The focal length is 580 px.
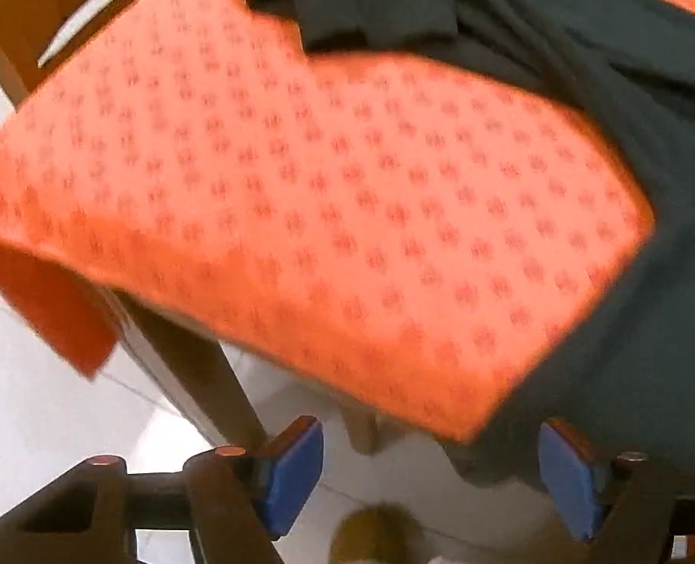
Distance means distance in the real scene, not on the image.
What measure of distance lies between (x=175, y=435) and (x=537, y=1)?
91.8 centimetres

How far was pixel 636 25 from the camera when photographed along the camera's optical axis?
14.56 inches

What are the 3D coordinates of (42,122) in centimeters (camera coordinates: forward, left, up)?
(32.6, 19.9, 10.1)

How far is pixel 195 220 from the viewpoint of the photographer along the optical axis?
0.28 metres

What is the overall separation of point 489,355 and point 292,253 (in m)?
0.10

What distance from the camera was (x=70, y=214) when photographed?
296mm

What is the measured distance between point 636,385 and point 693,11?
35.4 centimetres

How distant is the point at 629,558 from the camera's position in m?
0.06

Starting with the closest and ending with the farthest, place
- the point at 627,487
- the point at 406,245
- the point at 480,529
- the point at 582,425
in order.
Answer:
1. the point at 627,487
2. the point at 582,425
3. the point at 406,245
4. the point at 480,529

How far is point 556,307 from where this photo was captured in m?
0.26

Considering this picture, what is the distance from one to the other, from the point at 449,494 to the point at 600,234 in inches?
31.19

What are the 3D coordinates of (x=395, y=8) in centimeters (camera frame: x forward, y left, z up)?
(34.3, -2.6, 17.6)

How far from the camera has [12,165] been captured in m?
0.31

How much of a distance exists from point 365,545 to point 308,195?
73.5 centimetres

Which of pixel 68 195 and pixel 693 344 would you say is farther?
pixel 68 195

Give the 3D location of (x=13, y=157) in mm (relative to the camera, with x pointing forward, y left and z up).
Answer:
(312, 211, 77)

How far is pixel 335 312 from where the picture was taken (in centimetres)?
26.2

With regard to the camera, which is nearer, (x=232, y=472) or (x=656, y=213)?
(x=232, y=472)

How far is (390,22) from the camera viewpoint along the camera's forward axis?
344 millimetres

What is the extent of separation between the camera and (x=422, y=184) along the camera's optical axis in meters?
0.30

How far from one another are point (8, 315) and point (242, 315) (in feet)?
3.61

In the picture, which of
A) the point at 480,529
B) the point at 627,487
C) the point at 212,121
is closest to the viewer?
the point at 627,487

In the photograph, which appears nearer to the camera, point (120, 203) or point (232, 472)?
point (232, 472)
